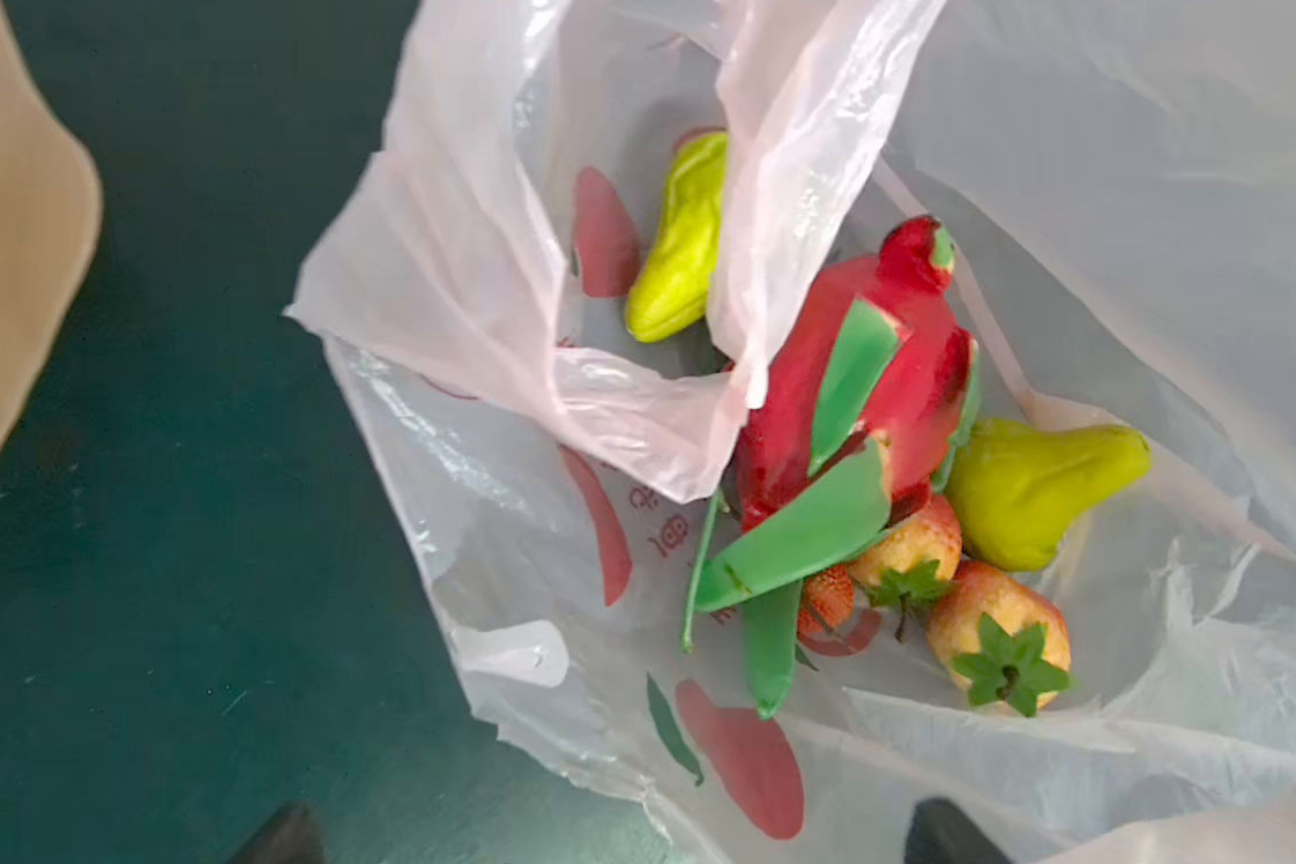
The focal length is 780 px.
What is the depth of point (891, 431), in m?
0.284
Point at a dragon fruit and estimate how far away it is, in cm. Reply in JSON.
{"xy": [848, 393], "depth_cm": 28.1}
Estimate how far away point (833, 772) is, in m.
0.270
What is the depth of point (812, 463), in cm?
28.1
